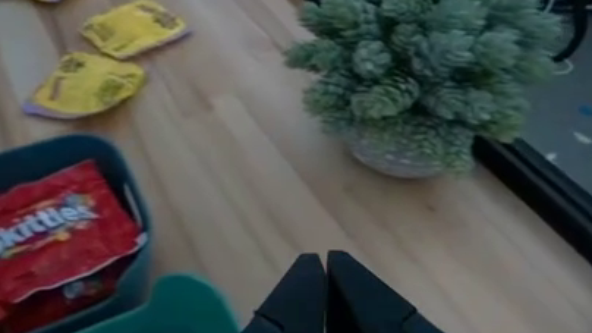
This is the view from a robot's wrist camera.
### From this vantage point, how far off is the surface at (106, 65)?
39.4cm.

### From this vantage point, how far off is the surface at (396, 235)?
31.8cm.

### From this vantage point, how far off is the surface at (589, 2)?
230.8cm.

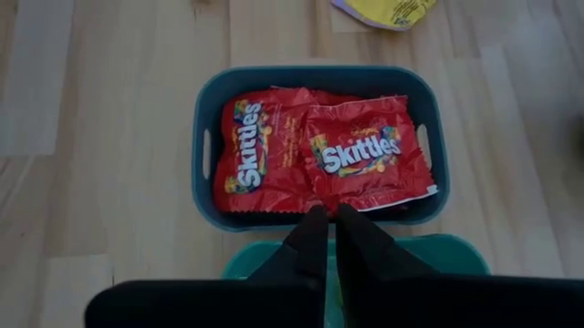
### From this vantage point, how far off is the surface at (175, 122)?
24.3cm.

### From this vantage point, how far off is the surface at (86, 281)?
21.1cm.

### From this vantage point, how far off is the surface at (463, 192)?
24.2cm.

